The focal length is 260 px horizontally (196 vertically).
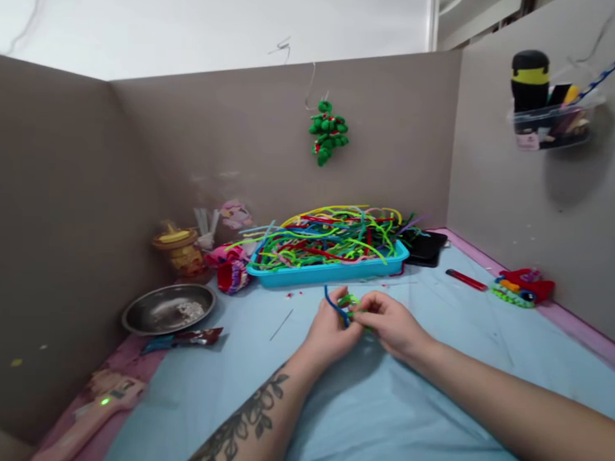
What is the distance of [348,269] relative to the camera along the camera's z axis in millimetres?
570

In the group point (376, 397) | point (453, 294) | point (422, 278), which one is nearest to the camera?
point (376, 397)

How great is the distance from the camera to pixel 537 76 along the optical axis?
25.8 centimetres

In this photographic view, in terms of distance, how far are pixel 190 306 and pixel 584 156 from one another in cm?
76.8

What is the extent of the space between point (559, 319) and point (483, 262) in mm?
208

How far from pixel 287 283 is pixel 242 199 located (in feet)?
1.035

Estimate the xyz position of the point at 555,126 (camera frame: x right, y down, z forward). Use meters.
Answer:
(0.322, -0.179, 0.296)

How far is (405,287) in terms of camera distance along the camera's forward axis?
1.776 ft

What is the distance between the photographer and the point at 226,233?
0.763 meters

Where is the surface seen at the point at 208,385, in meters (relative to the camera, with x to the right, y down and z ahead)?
(-0.137, 0.289, 0.406)

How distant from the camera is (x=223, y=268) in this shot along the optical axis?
64.2cm

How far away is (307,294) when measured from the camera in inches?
22.80

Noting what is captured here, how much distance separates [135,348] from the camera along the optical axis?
500 millimetres

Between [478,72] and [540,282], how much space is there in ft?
1.910

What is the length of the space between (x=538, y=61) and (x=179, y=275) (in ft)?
2.577

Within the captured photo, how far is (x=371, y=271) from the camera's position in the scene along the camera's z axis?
58.9cm

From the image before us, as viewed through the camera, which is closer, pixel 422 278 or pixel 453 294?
pixel 453 294

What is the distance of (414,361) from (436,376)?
30 millimetres

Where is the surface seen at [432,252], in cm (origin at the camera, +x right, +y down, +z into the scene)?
(32.3, 7.6, 65.0)

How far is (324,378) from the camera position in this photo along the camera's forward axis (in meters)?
0.382

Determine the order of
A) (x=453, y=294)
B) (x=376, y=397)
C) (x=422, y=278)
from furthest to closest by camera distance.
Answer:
(x=422, y=278) → (x=453, y=294) → (x=376, y=397)
